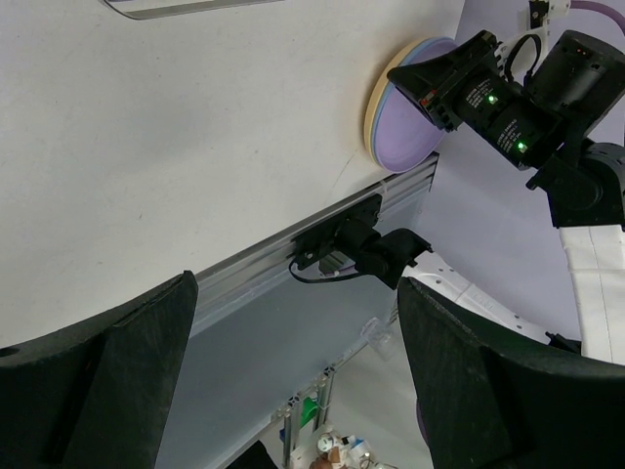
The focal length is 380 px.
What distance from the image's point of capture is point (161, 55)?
0.316 m

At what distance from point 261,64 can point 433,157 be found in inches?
19.27

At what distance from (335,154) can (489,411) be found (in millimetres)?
500

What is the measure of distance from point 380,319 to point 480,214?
42.3 cm

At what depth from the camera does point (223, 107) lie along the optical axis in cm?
38.3

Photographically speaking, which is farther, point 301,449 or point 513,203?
point 301,449

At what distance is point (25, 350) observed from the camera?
76 mm

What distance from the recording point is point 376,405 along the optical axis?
1.310 meters

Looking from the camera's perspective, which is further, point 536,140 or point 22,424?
point 536,140

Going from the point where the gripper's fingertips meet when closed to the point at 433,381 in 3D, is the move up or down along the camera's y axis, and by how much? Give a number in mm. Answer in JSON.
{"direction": "down", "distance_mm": 23}

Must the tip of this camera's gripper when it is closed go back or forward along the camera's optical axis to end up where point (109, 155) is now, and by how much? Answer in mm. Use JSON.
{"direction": "forward", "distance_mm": 179}

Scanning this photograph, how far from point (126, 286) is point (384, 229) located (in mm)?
517

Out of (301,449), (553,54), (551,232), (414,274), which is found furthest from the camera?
(301,449)

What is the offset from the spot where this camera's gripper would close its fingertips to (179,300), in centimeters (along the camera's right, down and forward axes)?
(-3.9, 0.4, -1.9)

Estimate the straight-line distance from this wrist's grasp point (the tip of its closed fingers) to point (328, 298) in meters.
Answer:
0.629

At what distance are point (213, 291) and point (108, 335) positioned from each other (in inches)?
17.16

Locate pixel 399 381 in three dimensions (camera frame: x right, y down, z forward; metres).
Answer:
(0.290, 0.471, 1.242)

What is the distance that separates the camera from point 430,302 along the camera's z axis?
11.2 cm

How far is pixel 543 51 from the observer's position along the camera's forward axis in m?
0.405

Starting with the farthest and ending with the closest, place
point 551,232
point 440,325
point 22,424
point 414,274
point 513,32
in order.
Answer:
point 551,232 → point 513,32 → point 414,274 → point 440,325 → point 22,424

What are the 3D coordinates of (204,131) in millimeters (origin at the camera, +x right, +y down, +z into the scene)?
(-107, -106, 381)

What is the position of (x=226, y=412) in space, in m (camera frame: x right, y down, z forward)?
(-0.160, 0.330, 0.714)

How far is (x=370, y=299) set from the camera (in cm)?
93.3

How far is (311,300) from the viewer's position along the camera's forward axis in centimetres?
71.6

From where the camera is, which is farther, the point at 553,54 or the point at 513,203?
the point at 513,203

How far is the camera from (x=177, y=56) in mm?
325

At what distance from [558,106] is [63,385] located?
407 mm
